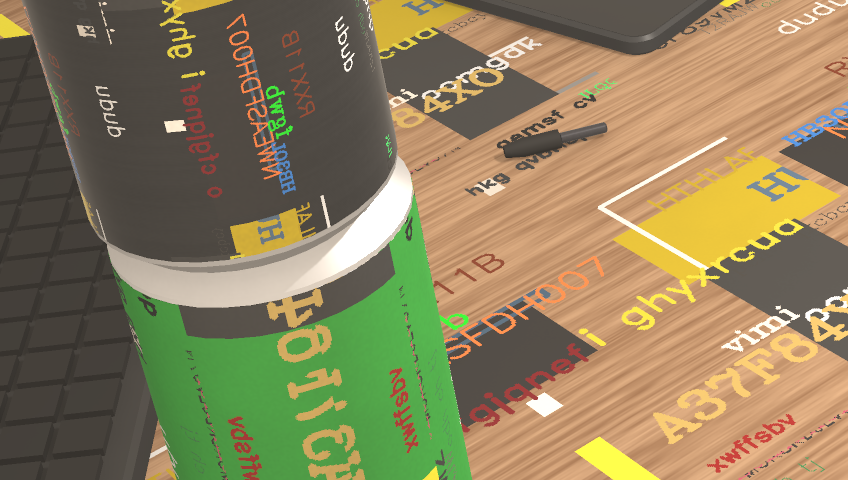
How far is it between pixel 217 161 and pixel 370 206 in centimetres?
3.5

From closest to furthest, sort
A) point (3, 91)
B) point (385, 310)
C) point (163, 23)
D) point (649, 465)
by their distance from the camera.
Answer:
point (163, 23) → point (385, 310) → point (649, 465) → point (3, 91)

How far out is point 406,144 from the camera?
0.795 meters

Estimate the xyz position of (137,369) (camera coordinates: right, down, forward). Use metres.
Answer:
(-0.093, 0.042, 0.680)

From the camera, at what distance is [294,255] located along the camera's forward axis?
337 millimetres

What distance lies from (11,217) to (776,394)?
0.959 ft

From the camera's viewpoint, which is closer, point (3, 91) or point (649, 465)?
point (649, 465)

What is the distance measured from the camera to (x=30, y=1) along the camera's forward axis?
0.319 meters

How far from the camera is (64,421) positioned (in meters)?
0.658

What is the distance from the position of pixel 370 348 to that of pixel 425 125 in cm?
46.0

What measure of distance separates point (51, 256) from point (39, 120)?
0.098 meters

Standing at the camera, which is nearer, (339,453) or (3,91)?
(339,453)

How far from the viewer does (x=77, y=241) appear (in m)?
0.745

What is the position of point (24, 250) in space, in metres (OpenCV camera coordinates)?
(-0.141, 0.004, 0.745)

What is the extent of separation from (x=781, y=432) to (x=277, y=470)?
298 millimetres

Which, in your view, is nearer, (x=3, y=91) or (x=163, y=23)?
(x=163, y=23)

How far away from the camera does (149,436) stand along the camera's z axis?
0.663m

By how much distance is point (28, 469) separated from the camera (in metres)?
0.641

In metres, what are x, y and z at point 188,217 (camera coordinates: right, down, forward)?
(-0.037, -0.003, 0.327)

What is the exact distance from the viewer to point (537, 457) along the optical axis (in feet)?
2.074

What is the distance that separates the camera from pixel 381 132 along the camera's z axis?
34.0cm

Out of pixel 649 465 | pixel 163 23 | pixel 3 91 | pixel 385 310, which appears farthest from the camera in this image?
pixel 3 91

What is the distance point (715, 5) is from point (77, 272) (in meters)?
0.282
